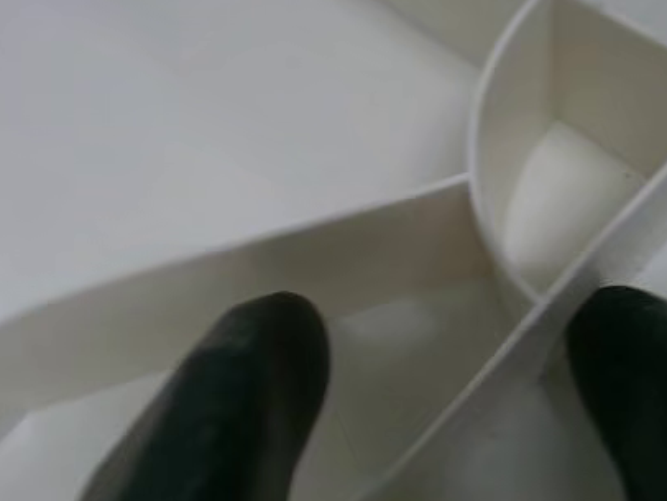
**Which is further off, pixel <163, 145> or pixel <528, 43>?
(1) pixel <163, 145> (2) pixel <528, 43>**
(1)

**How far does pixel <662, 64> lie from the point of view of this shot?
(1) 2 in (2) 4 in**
(2)

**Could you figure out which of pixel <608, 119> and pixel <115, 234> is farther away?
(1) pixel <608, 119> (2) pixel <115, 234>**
(2)

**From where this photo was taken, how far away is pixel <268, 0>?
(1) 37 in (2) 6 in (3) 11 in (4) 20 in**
(2)

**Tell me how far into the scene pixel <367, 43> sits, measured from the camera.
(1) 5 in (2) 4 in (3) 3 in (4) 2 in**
(1)

